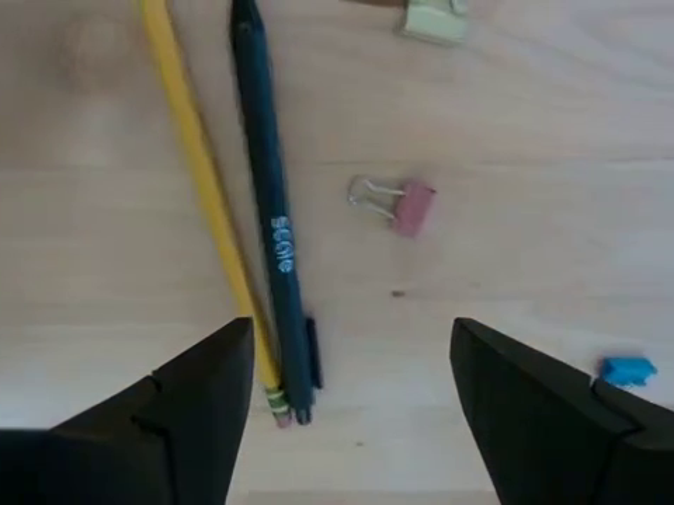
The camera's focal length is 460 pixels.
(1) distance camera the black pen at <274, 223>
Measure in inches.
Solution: 5.7
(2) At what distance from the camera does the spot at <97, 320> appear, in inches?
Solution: 6.2
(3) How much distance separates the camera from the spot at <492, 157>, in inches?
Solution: 5.8
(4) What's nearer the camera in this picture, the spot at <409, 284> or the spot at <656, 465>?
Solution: spot at <656, 465>
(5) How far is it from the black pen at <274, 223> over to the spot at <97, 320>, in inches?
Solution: 3.0
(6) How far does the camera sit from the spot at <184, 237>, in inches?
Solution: 5.9
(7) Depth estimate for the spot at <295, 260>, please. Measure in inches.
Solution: 6.1
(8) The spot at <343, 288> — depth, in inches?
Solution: 6.3
